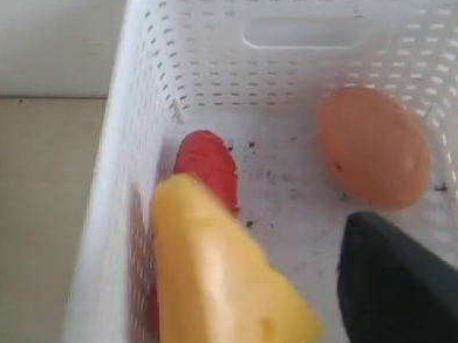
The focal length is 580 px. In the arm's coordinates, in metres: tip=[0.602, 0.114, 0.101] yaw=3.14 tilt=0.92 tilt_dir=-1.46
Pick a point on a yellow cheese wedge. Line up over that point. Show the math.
Yellow cheese wedge: pixel (225, 290)
Spot straight below the gripper: (197, 319)
Error right in the picture: about 0.009 m
Error up in the picture: about 0.008 m
Picture right, in the arm's axes = (cos(yaw), sin(yaw)) = (cos(3.14), sin(3.14)) = (-1.000, 0.002)
Picture up, in the arm's axes = (-sin(yaw), cos(yaw)) = (-0.002, -1.000)
Move = error right * picture right + error up * picture up = 0.009 * (-1.000, 0.002) + 0.008 * (-0.002, -1.000) = (-0.009, -0.008) m
Target = tip + move = (0.602, 0.114) + (-0.009, -0.008) = (0.593, 0.106) m
Distance to move = sqrt((-0.009)^2 + (-0.008)^2) = 0.012 m
Lined up already (within 0.02 m)? 0.012 < 0.02, so yes
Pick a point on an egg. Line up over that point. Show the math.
Egg: pixel (373, 146)
Spot straight below the gripper: (197, 319)
Error right in the picture: about 0.072 m
Error up in the picture: about 0.072 m
Picture right, in the arm's axes = (cos(yaw), sin(yaw)) = (cos(3.14), sin(3.14)) = (-1.000, 0.002)
Picture up, in the arm's axes = (-sin(yaw), cos(yaw)) = (-0.002, -1.000)
Move = error right * picture right + error up * picture up = 0.072 * (-1.000, 0.002) + 0.072 * (-0.002, -1.000) = (-0.072, -0.072) m
Target = tip + move = (0.602, 0.114) + (-0.072, -0.072) = (0.530, 0.042) m
Distance to move = sqrt((-0.072)^2 + (-0.072)^2) = 0.102 m
Lined up already (within 0.02 m)? 0.102 >= 0.02, so no
